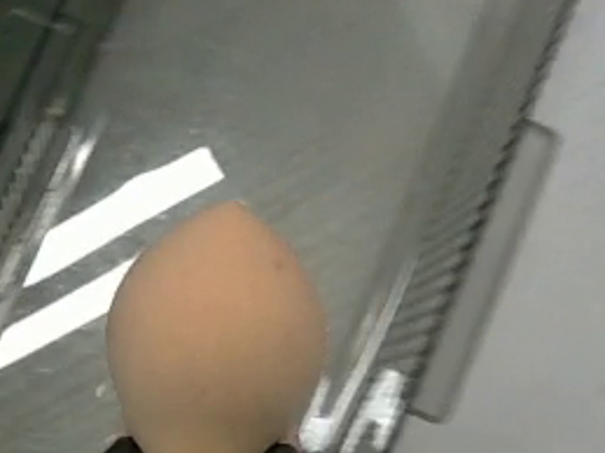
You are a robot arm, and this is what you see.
| straight-line distance the peach egg-shaped sponge located at (213, 363) to the point at (596, 150) | 0.224 m. |
| camera-to-peach egg-shaped sponge located at (213, 363) distance | 0.124 m. |
| how much farther the point at (596, 150) is than the point at (473, 213) | 0.108 m. |
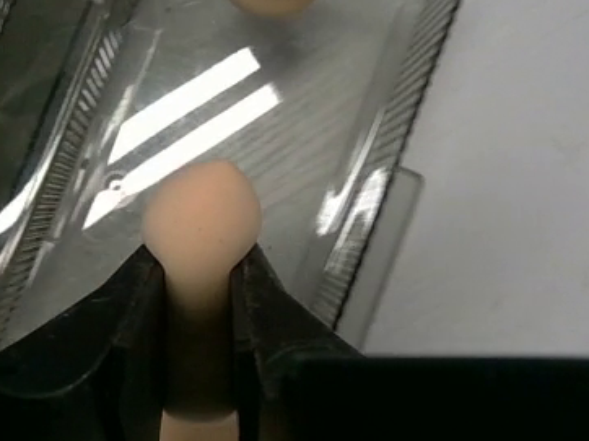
| straight-line distance the point at (103, 200) to the peach sponge located at (200, 212) | 0.159 m. |
| camera-to-peach sponge located at (200, 212) distance | 0.126 m. |
